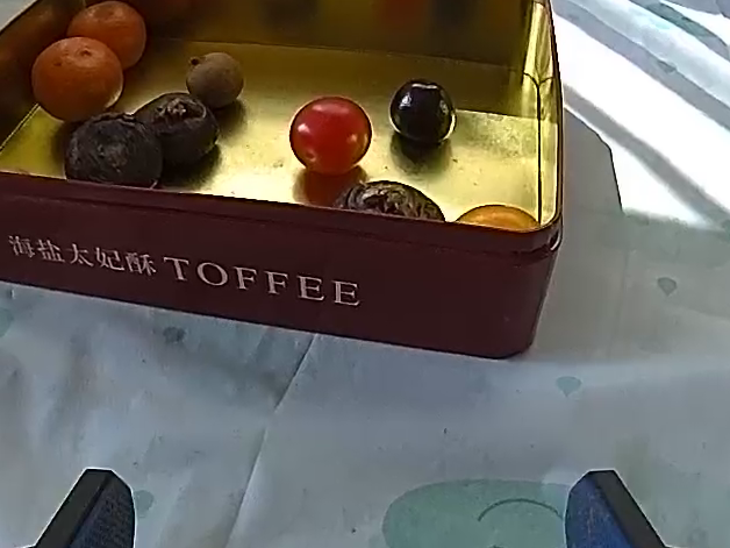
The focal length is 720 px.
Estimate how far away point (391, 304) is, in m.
0.213
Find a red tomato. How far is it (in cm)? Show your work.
Pixel: (330, 134)
Endpoints: (303, 163), (359, 106)
Size in pixels = √((359 - 303)² + (163 - 106)²) = 80 px
Real size ≈ 3.1 cm
Distance from the camera = focal length · real size / size in pixels = 720 · 3.1 / 80 = 27.9 cm
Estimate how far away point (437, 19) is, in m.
0.323
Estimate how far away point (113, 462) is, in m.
0.196
